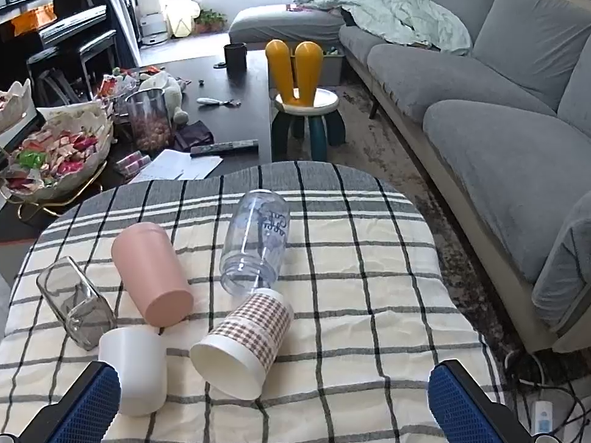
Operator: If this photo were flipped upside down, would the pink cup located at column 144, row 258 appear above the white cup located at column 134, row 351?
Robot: no
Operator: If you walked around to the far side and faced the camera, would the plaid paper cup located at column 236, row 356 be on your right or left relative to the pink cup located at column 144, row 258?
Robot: left
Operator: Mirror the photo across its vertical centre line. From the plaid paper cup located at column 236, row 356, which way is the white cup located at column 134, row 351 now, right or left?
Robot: right
